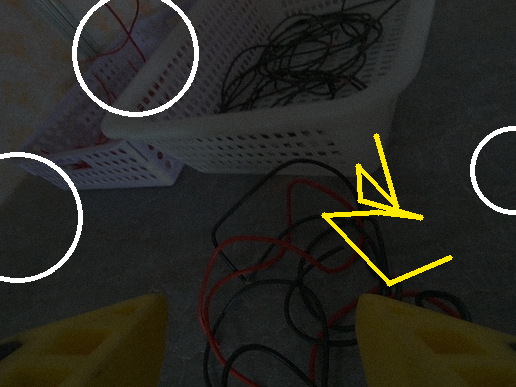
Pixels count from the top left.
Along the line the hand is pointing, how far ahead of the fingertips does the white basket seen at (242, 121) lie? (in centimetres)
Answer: About 11.5 cm, forward only.
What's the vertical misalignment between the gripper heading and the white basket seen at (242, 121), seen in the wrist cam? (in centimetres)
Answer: Looks like 2.8 cm up.
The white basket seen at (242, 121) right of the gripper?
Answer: No.
